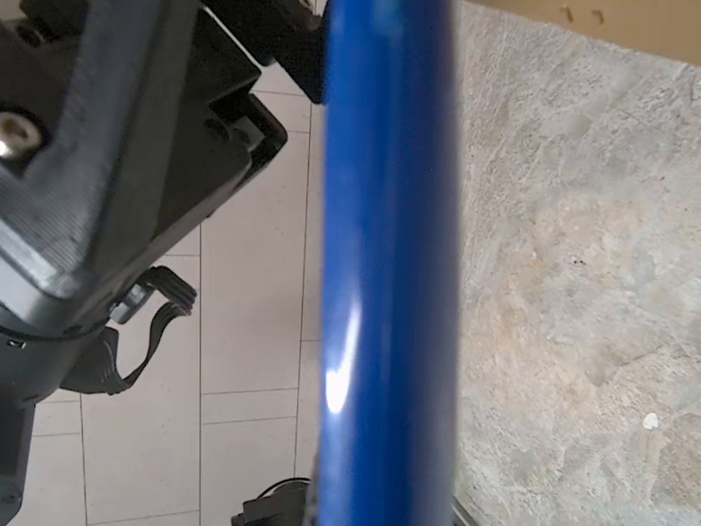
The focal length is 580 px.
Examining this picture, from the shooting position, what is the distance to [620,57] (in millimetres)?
283

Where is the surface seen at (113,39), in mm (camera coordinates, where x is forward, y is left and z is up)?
(83, 33, 29)

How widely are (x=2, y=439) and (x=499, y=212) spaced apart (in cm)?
29.7

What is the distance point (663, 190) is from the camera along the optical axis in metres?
0.255

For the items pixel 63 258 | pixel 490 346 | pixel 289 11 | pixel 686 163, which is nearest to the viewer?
pixel 63 258

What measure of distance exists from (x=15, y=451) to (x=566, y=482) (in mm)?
268

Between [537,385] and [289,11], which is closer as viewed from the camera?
[289,11]

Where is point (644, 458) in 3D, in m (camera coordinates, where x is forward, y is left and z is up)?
(0.262, -0.138, -0.087)

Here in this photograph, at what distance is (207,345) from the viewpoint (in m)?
0.687

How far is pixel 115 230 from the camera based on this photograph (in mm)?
93

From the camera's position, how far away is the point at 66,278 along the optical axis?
0.091 meters

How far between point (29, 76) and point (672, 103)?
252mm

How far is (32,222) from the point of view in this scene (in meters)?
0.089

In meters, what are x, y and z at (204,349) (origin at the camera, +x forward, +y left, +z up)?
(0.687, 0.174, -0.099)

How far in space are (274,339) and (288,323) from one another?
0.025 meters

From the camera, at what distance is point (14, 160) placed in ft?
0.291

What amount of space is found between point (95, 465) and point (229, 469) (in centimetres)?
15.7

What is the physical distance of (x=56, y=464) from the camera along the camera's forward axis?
25.95 inches

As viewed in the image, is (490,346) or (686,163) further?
(490,346)

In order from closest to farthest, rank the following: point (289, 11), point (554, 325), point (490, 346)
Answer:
point (289, 11), point (554, 325), point (490, 346)

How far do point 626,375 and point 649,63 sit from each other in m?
0.136

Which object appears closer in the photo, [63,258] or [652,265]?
[63,258]

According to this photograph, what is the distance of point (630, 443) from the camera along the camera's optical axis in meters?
0.269
